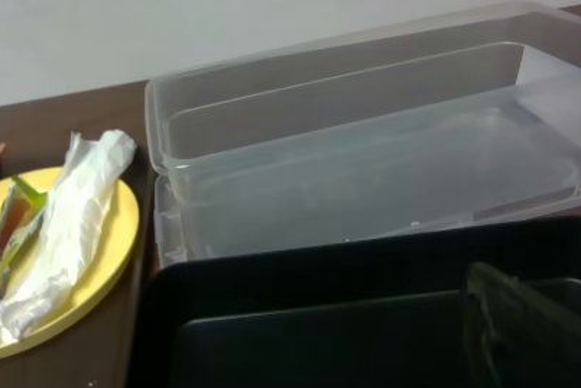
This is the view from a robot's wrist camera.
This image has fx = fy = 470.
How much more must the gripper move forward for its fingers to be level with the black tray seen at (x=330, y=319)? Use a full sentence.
The axial distance from the jaws to the black tray seen at (x=330, y=319) is 12.6 centimetres.
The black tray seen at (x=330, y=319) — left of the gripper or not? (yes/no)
No.
